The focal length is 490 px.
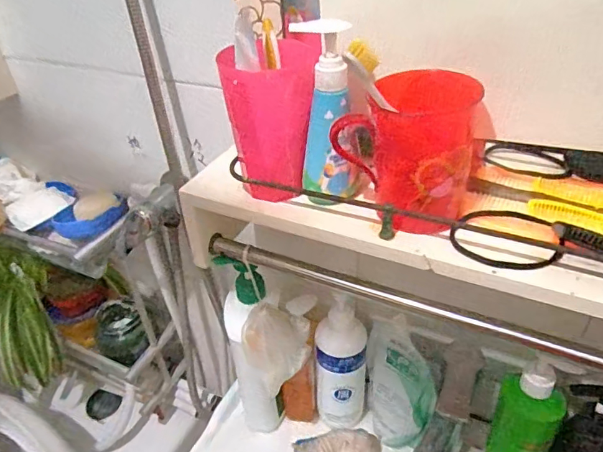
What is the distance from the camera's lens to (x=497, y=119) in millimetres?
408

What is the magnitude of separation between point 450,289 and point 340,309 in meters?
0.130

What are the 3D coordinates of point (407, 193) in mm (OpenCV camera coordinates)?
(85, -26, 387)

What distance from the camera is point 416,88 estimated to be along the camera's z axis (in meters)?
0.363

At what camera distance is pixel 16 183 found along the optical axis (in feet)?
2.386

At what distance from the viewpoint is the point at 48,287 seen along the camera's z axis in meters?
0.857

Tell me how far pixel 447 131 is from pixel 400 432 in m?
0.436

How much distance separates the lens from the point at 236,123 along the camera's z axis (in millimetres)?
417

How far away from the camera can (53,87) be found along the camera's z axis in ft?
2.485

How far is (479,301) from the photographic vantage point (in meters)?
0.550

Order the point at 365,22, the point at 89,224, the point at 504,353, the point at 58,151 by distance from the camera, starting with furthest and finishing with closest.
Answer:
the point at 58,151
the point at 89,224
the point at 504,353
the point at 365,22

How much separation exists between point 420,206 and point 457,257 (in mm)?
49

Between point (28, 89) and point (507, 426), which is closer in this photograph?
point (507, 426)

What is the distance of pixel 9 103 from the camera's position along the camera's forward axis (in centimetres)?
76.9

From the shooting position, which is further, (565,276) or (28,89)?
(28,89)

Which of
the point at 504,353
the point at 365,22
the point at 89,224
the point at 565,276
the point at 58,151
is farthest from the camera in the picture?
the point at 58,151

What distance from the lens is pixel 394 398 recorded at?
2.039 feet

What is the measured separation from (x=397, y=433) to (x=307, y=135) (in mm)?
429

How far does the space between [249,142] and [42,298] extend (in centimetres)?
62.8

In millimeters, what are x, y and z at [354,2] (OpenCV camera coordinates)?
(44, -187, 406)

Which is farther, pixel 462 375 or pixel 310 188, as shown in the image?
pixel 462 375

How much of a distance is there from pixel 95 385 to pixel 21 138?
508mm

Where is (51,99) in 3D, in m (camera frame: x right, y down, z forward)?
(-0.394, -0.200, 0.767)
